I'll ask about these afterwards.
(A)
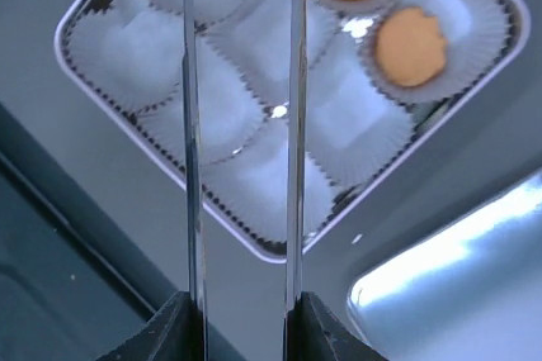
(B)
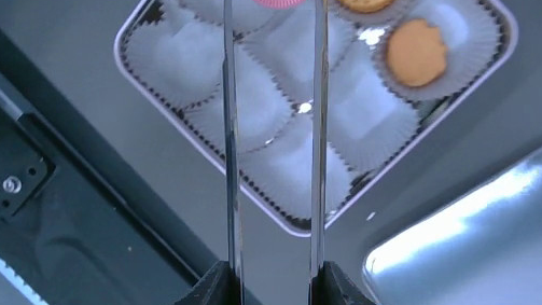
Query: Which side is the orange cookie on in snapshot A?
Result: right
